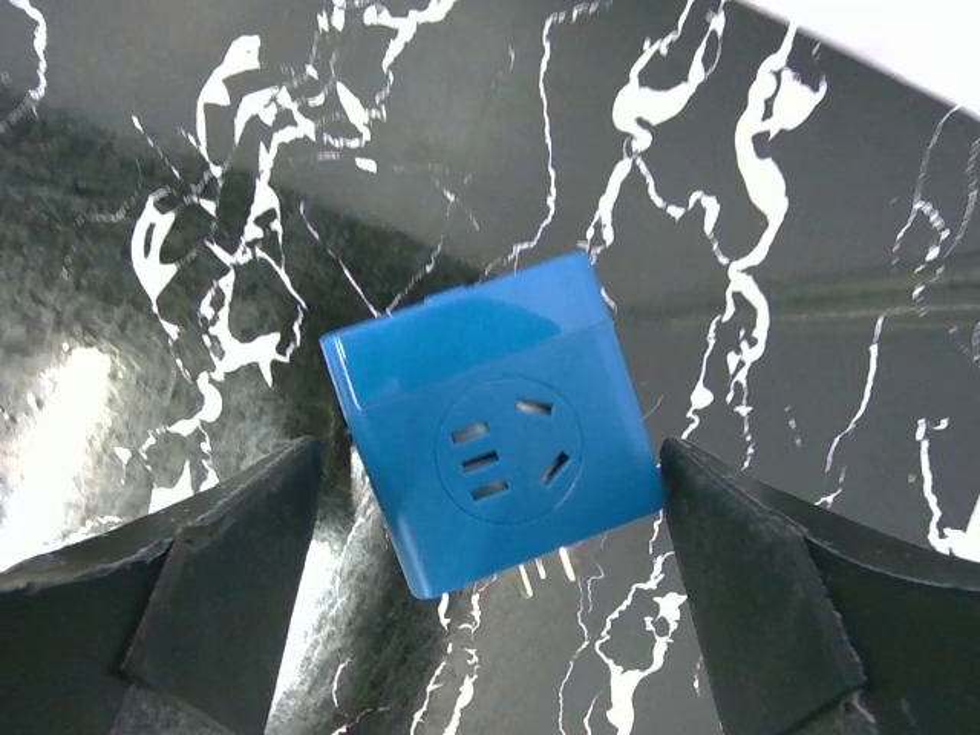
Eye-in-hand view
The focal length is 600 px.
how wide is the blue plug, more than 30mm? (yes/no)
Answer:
yes
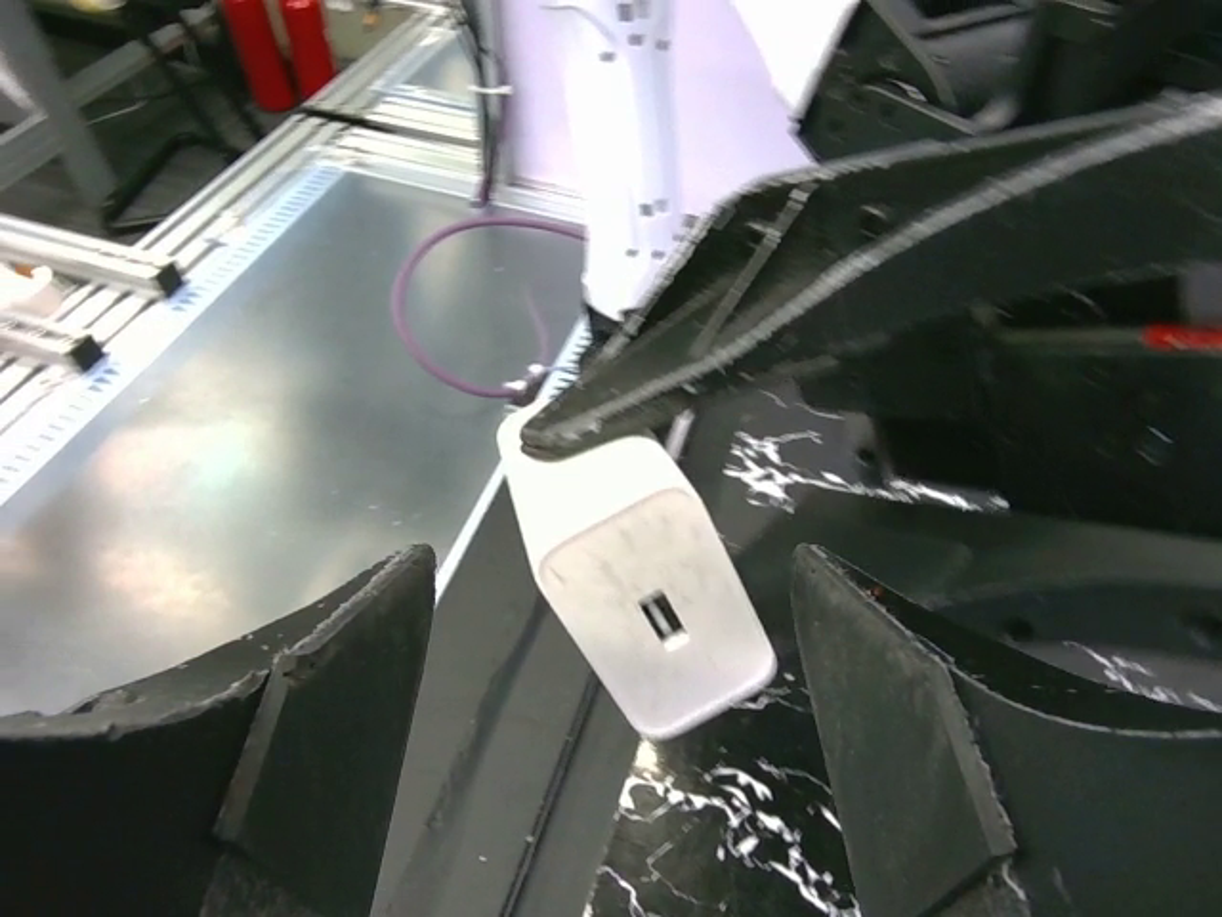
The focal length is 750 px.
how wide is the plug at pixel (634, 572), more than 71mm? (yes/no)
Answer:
no
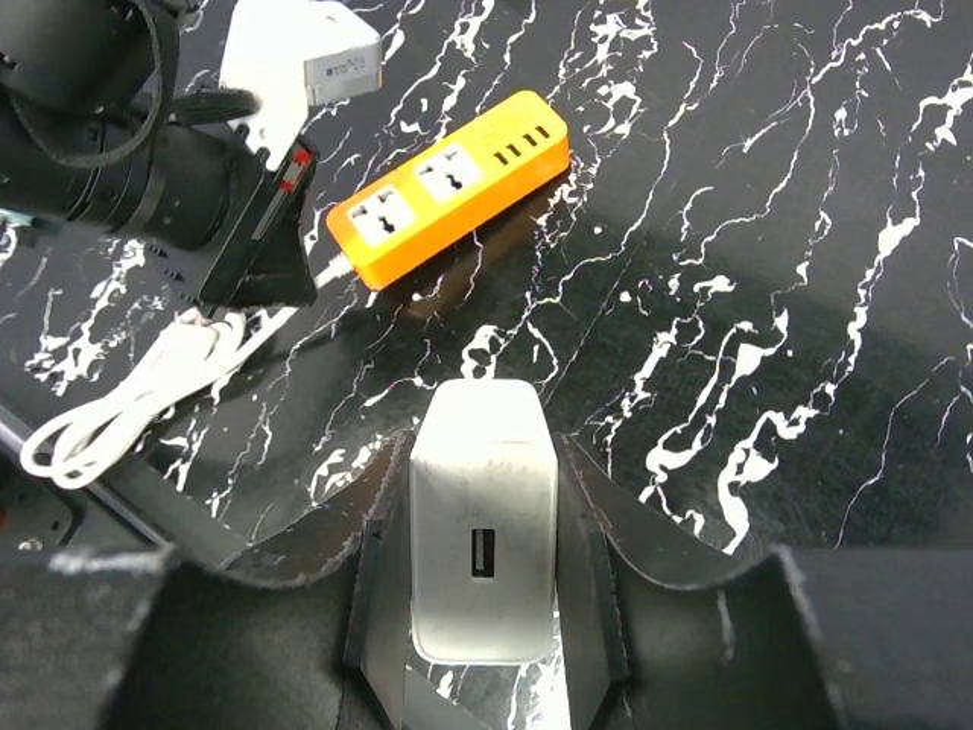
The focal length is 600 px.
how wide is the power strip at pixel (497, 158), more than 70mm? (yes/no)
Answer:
no
